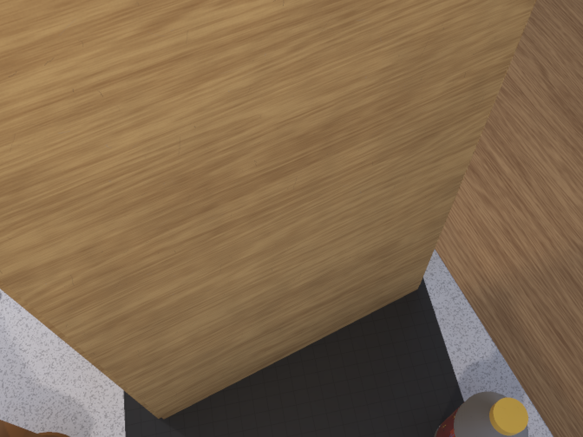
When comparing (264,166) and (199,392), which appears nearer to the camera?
(264,166)

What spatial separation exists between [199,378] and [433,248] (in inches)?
11.71

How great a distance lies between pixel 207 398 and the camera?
0.692 metres

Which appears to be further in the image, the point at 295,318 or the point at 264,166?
the point at 295,318

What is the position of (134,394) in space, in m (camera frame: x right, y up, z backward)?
(-0.155, -0.174, -0.569)

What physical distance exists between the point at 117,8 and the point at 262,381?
55.2 cm

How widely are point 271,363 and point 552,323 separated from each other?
0.989 metres

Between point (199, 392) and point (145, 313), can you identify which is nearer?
point (145, 313)

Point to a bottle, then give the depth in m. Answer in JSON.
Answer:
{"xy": [487, 418], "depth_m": 0.512}

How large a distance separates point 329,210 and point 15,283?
225 millimetres

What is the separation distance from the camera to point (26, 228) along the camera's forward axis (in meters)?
0.303

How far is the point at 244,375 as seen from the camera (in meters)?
0.692

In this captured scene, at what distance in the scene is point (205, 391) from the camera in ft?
2.202

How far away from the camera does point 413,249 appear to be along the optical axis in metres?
0.618

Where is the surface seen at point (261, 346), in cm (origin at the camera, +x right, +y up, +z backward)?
(-3.3, -14.2, -63.7)

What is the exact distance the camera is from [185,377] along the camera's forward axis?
1.972ft

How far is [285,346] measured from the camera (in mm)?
680

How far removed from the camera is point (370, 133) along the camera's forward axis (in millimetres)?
387
